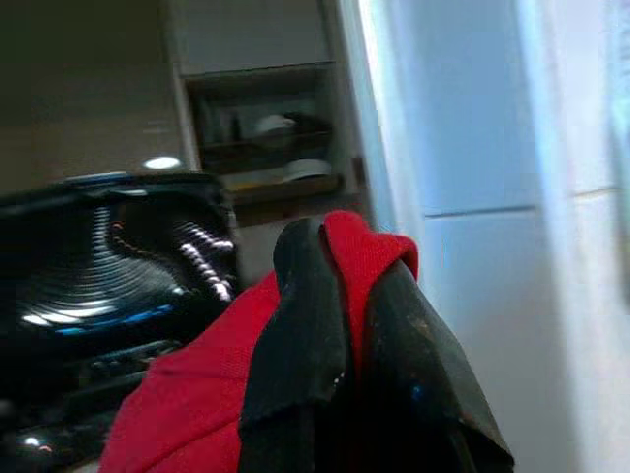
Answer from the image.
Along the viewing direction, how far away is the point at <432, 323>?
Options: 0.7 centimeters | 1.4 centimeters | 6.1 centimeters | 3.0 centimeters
6.1 centimeters

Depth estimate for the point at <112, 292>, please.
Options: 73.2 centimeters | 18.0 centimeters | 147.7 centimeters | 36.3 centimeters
73.2 centimeters

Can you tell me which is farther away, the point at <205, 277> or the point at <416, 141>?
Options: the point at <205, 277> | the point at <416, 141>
the point at <205, 277>

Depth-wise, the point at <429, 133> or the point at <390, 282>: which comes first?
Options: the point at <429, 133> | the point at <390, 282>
the point at <390, 282>

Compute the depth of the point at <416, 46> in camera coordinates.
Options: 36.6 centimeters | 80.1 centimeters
36.6 centimeters

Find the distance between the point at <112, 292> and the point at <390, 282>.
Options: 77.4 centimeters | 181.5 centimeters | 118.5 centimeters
77.4 centimeters

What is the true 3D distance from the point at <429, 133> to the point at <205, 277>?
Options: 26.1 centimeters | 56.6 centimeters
56.6 centimeters

